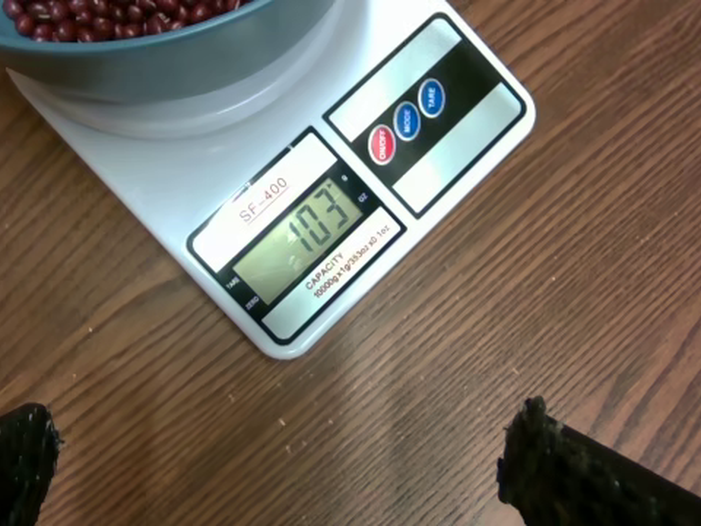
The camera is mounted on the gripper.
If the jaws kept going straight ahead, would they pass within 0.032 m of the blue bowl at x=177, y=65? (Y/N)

N

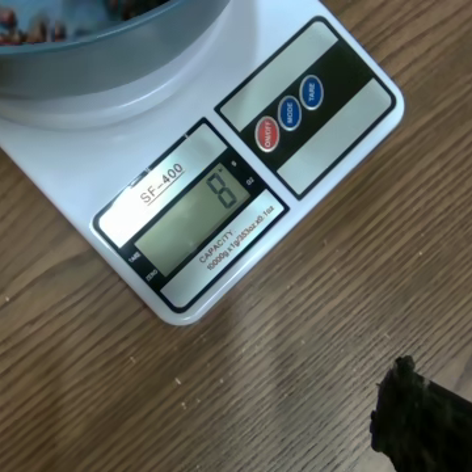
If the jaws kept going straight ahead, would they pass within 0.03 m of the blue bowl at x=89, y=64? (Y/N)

N

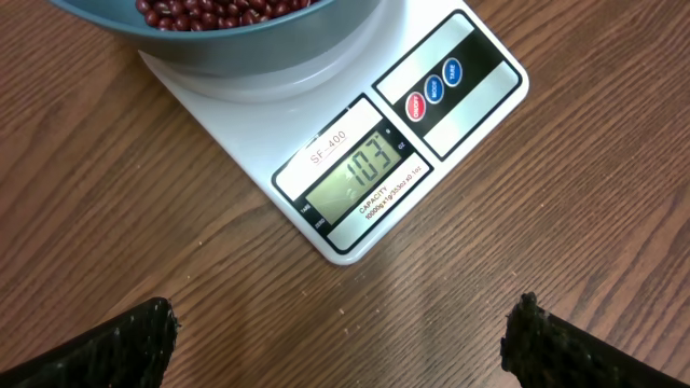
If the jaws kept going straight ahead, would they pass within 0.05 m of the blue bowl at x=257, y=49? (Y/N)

N

